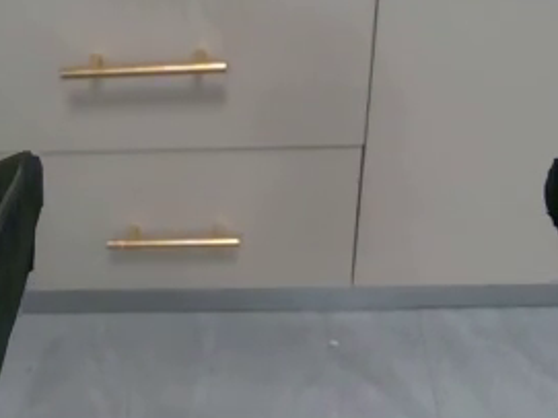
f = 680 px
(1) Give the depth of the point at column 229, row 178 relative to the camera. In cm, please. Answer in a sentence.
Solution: The point at column 229, row 178 appears at a camera distance of 74.5 cm.
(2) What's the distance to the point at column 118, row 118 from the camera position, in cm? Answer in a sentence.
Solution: Relative to the camera, the point at column 118, row 118 sits at a depth of 68.4 cm.
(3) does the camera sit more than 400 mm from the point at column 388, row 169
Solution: Yes
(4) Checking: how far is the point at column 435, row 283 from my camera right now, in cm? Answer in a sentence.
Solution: Seen from the camera, the point at column 435, row 283 lies at a depth of 89.6 cm.
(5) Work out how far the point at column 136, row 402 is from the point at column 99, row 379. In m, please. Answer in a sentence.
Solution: Between the point at column 136, row 402 and the point at column 99, row 379, the distance is 0.060 m.
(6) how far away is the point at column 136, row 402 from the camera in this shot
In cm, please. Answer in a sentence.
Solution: Relative to the camera, the point at column 136, row 402 sits at a depth of 80.1 cm.
